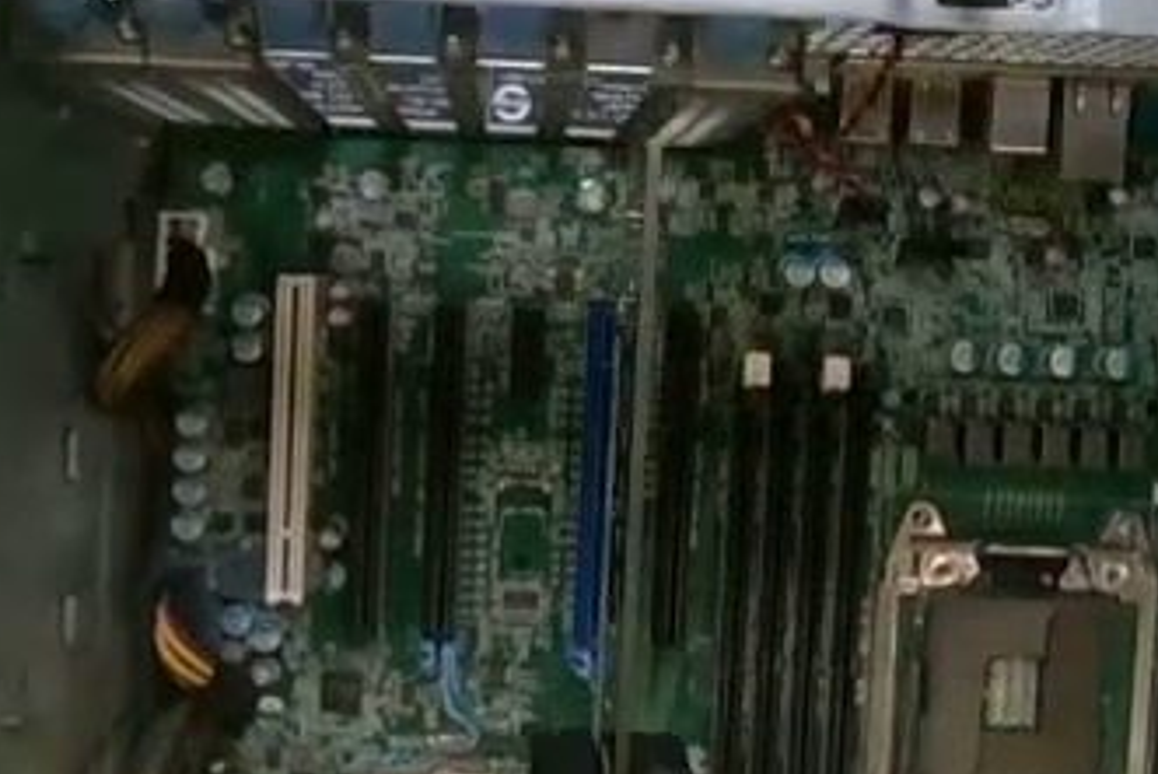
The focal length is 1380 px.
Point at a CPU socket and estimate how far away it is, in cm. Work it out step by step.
Position in the image: (1012, 649)
Endpoints: (870, 694), (1153, 707)
Size in the image = sqrt((1153 - 870)^2 + (707 - 694)^2) = 283 px
Physical size ≈ 7.8 cm
Depth = focal length * physical size / size in the image = 1380 * 7.8 / 283 = 38.0 cm
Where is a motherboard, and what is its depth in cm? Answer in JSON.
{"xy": [879, 450], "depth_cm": 37.0}
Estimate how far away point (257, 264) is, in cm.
36.9
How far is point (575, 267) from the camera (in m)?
0.369
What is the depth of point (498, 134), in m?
0.360
